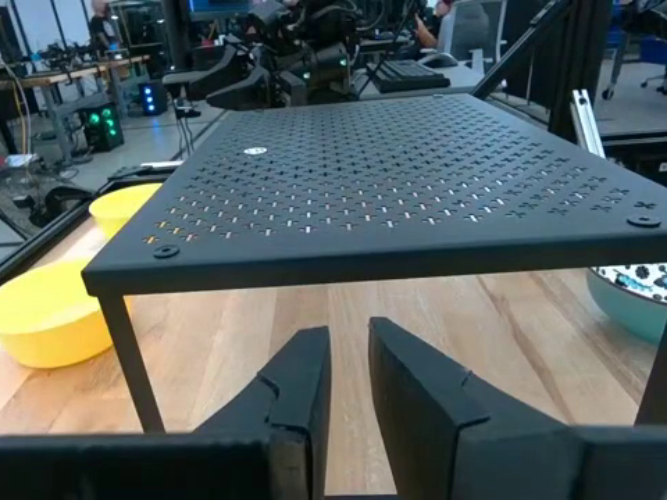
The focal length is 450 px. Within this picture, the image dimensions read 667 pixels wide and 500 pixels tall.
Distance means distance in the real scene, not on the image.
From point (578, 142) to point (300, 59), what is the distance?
1.424ft

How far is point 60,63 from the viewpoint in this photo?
13.093 feet

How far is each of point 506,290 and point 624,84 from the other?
568.6 centimetres

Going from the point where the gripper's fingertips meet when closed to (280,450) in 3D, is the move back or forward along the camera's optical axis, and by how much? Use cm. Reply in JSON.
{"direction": "back", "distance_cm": 7.2}

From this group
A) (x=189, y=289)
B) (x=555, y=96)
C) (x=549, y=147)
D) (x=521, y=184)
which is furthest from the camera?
(x=555, y=96)

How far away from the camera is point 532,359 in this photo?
0.333m

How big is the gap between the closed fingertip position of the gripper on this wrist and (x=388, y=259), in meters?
0.061

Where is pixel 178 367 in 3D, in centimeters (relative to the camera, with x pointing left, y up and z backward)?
(12.1, -9.2, -34.1)

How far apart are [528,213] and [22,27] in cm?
526.0

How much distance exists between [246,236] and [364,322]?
0.729ft

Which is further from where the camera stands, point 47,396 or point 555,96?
point 555,96

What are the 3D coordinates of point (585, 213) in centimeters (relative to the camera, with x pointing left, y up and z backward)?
(-9.5, 1.4, -17.7)

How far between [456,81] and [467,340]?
0.918 m

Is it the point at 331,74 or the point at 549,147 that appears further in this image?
the point at 331,74

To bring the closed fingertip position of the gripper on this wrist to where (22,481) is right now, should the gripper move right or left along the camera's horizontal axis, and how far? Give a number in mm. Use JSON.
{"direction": "left", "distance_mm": 27}

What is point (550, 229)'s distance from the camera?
16.7 cm

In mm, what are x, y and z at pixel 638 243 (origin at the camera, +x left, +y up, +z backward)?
(-104, 2, -162)

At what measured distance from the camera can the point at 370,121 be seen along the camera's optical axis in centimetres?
35.1

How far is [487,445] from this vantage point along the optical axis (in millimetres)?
52

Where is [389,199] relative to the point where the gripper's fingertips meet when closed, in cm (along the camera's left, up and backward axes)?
(-2.3, 4.3, -9.6)

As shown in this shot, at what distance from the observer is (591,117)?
2.247 ft

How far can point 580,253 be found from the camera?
0.163 meters

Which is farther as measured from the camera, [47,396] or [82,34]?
[82,34]

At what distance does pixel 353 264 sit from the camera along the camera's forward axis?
0.546 feet

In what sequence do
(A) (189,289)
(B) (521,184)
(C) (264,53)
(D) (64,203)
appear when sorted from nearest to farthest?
(A) (189,289) → (B) (521,184) → (C) (264,53) → (D) (64,203)

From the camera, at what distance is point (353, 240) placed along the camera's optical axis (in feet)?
0.562

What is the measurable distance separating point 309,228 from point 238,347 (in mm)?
208
